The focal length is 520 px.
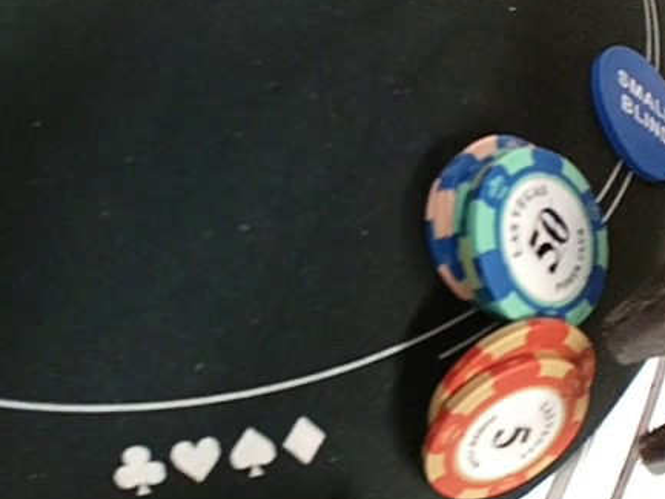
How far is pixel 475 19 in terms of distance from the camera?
0.428 feet

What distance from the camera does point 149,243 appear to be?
0.299ft

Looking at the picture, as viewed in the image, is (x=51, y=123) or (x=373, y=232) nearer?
(x=51, y=123)

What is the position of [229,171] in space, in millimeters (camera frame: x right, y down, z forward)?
(-20, -15, 99)

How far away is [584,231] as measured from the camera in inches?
4.17

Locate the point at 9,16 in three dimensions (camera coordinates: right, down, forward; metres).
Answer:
(-0.066, -0.050, 0.085)

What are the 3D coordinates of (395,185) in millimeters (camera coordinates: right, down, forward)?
(14, -14, 112)

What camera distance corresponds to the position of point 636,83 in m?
0.151

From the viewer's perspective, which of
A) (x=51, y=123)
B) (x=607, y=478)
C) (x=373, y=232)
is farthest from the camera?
(x=607, y=478)

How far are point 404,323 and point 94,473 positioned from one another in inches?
2.74

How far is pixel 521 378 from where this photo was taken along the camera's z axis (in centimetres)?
9.3

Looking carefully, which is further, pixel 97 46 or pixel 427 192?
pixel 427 192

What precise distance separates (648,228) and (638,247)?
0.034ft

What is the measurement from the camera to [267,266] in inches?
3.90

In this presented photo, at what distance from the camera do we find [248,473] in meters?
0.091

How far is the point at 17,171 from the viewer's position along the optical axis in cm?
8.3

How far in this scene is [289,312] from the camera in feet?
0.326

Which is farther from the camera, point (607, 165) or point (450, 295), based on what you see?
point (607, 165)

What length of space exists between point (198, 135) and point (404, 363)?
63 mm

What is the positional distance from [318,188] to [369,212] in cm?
1.2

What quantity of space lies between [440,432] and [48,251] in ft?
0.265

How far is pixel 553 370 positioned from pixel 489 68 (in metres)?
0.080

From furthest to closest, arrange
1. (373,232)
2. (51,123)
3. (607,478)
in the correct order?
(607,478) > (373,232) > (51,123)
